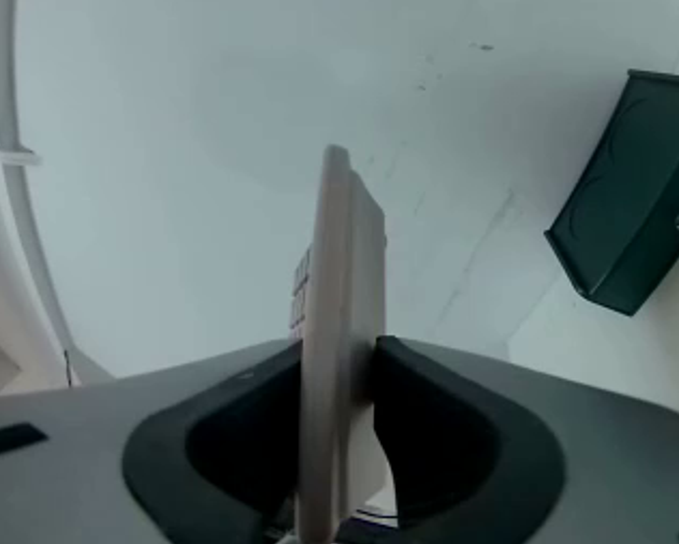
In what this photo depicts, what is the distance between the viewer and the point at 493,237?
1.588 ft

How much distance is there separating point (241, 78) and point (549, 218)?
20.74 inches

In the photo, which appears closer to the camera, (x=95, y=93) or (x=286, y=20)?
(x=286, y=20)

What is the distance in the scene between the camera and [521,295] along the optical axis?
0.538 m

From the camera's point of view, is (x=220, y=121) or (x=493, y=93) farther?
(x=220, y=121)

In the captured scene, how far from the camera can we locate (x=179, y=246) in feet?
2.219

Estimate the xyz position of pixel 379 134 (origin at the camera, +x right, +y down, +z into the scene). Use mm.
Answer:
(56, -194, 430)

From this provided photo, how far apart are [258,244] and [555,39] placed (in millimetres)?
587

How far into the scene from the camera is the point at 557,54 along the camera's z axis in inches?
11.79

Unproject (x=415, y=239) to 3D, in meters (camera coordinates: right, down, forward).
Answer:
(0.124, -0.050, 0.521)

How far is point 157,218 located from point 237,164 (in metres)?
0.259

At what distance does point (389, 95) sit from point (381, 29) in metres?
0.092

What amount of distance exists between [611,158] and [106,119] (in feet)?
2.895

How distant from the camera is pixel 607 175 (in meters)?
0.324

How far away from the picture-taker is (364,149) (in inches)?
17.72

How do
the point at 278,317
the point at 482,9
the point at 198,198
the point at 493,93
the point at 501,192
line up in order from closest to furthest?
1. the point at 482,9
2. the point at 493,93
3. the point at 501,192
4. the point at 198,198
5. the point at 278,317

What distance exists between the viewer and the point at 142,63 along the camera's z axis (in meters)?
0.451

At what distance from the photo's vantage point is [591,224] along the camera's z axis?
34.3 centimetres

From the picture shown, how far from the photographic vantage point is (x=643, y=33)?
24.3cm

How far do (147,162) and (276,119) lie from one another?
0.310m

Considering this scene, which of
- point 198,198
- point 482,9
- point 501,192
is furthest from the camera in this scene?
point 198,198

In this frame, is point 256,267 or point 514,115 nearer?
point 514,115

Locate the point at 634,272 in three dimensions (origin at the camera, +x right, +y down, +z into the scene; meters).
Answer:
(0.332, 0.021, 0.294)
